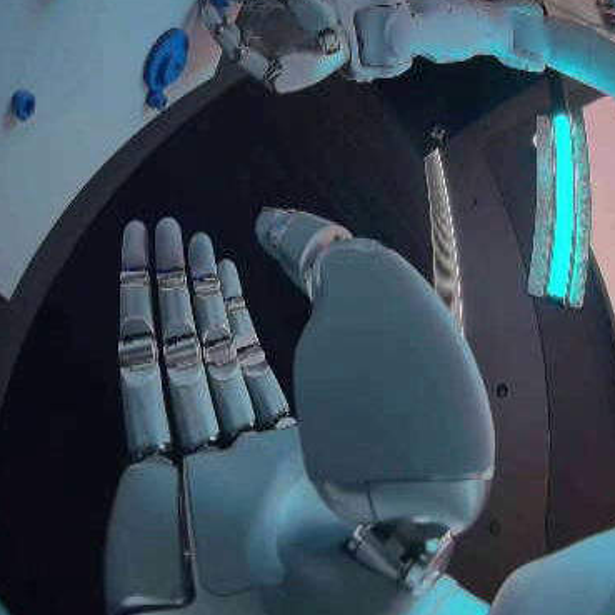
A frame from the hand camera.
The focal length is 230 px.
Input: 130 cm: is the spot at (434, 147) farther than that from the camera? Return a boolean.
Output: True
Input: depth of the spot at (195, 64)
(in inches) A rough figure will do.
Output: 8 in.
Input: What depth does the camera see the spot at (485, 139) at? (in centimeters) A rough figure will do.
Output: 170 cm.
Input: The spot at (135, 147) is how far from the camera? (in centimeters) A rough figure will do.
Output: 23 cm.
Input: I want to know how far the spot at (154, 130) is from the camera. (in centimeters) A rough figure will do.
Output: 26 cm.
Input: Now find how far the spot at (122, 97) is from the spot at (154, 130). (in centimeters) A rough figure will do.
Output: 15 cm.
